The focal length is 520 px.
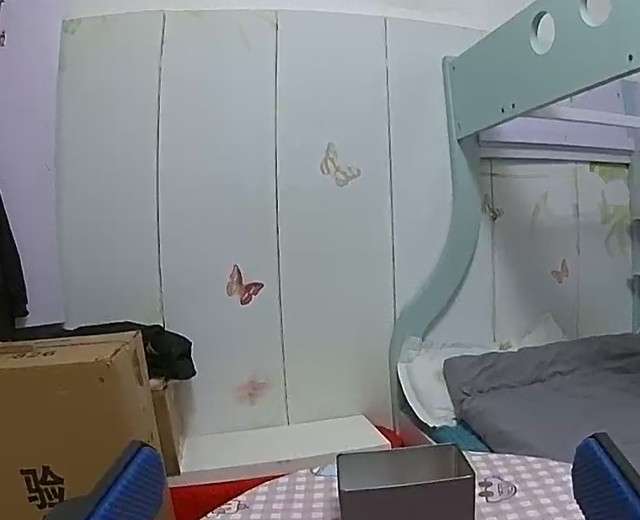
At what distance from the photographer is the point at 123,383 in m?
0.979

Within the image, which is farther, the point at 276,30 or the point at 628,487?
the point at 276,30

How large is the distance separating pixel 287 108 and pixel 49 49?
0.868 metres

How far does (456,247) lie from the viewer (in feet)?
5.911

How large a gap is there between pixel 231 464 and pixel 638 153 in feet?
6.634

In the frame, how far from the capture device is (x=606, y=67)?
0.966 m

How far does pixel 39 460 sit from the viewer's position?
914 mm

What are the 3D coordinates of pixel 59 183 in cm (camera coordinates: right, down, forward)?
(-86.9, -26.5, 157.0)

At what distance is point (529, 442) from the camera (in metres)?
1.118

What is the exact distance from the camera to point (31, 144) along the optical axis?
1.487 metres

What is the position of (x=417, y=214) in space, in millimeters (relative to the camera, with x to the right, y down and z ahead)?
(338, -163, 1800)

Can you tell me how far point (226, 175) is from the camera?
5.519ft

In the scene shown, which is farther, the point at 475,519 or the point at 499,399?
the point at 499,399

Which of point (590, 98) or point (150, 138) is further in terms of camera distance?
point (590, 98)

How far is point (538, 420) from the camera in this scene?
1.221m

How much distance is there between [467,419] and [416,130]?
1003 mm

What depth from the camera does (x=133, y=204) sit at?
1625mm

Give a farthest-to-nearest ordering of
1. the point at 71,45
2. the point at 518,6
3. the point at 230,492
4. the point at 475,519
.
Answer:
1. the point at 518,6
2. the point at 71,45
3. the point at 230,492
4. the point at 475,519

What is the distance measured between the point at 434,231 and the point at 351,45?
2.406 feet

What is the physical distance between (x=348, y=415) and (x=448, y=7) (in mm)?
1586

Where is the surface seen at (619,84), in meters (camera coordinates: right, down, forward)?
(1.284, -0.797, 1.922)

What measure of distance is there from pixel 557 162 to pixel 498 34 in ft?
2.310

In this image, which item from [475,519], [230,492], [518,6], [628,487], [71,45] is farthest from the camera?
[518,6]
